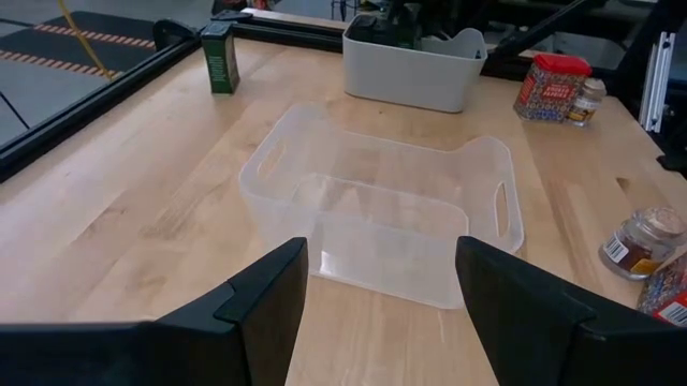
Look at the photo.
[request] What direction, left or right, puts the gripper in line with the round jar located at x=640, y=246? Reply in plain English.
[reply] right
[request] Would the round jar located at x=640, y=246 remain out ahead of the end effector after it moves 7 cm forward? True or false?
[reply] true
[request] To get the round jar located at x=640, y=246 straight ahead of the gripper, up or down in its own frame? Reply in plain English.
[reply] The gripper should go down.
